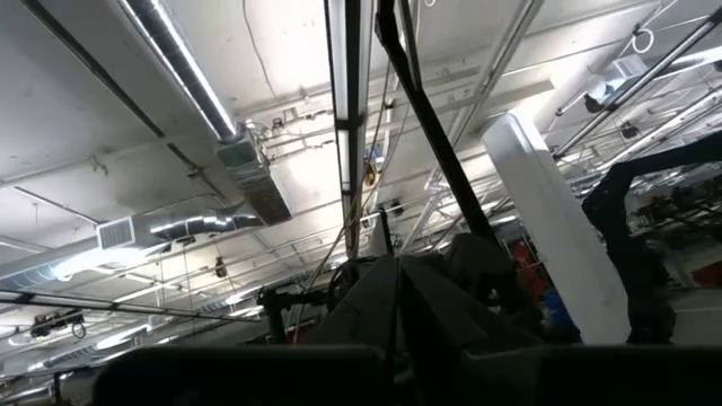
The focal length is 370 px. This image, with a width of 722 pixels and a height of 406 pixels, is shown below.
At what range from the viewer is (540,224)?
11.311 ft

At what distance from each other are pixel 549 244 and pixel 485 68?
1701mm

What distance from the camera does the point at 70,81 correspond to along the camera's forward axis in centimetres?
191.9

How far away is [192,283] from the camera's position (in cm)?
446.3

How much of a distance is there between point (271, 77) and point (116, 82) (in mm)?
859

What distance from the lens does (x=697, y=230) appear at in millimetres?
3893

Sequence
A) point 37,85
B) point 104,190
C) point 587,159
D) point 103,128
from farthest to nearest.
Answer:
point 587,159
point 104,190
point 103,128
point 37,85

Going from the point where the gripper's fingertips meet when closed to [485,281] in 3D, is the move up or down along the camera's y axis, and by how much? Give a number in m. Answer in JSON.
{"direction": "down", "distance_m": 0.062}

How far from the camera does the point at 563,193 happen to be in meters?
3.31

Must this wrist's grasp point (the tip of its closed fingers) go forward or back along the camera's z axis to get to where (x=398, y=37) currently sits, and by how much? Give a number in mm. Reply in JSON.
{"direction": "forward", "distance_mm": 785}

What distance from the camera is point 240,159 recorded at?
2.58 meters

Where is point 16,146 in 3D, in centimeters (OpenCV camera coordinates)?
(-204.8, -35.6, 213.0)

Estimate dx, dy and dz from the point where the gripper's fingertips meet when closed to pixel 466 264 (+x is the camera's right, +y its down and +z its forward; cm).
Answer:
(10.5, 4.6, 30.0)

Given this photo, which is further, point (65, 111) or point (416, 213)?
point (416, 213)

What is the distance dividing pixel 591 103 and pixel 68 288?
226.46 inches

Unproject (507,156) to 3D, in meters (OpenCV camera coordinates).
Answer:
(1.469, -0.516, 3.746)

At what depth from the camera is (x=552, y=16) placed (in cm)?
279.6

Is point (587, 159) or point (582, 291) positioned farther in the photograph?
point (587, 159)

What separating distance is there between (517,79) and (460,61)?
81.6 cm

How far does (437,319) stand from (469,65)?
3.25 meters

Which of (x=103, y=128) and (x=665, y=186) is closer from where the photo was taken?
(x=103, y=128)

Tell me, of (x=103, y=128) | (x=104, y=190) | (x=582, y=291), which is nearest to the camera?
(x=103, y=128)

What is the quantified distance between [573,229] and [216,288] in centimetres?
417.2

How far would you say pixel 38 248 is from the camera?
3.00 meters

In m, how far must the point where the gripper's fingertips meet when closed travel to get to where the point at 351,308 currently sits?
0.04

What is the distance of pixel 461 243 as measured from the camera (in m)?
0.42

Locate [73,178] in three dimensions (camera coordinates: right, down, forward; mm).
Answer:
(-2015, -192, 2509)
